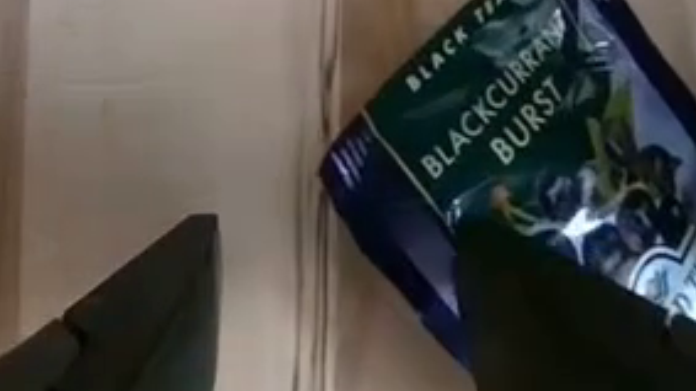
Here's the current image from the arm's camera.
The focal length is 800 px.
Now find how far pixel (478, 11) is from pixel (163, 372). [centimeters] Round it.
7 cm
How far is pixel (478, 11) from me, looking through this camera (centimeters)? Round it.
12 cm
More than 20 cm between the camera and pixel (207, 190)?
nope
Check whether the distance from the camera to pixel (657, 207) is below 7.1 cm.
nope
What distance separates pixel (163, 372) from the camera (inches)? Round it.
3 in
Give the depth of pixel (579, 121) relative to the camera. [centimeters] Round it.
12 cm
